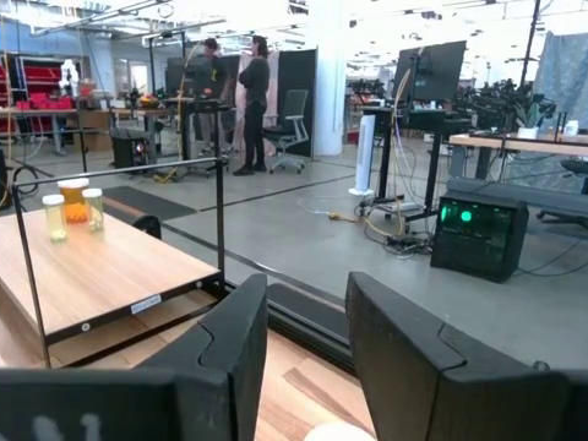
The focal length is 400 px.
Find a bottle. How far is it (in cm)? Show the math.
Location: (92, 194)
Edge pixels: (92, 188), (94, 229)
Apparent span = sqrt((94 - 92)^2 + (229 - 188)^2) = 41 px
Physical span ≈ 6.2 cm
Distance from the camera = focal length * physical span / apparent span = 400 * 6.2 / 41 = 60.5 cm
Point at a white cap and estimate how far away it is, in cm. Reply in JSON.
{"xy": [52, 200], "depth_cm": 57.6}
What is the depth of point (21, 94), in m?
4.474
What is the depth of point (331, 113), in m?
5.326
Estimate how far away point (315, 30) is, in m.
5.081
